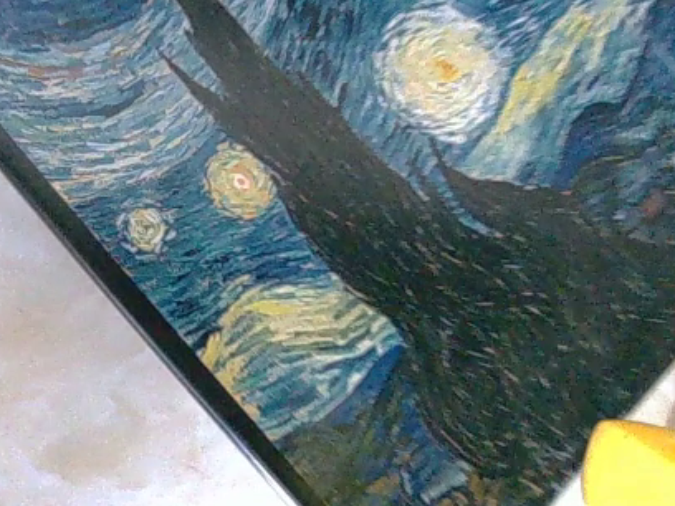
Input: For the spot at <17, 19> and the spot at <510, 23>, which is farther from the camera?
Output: The spot at <510, 23>.
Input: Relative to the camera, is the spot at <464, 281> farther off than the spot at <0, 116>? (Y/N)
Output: Y.
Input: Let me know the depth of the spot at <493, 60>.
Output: 14.8 centimetres.
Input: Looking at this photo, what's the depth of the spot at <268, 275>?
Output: 13.0 centimetres.
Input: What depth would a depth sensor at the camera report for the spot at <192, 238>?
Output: 12.5 centimetres.
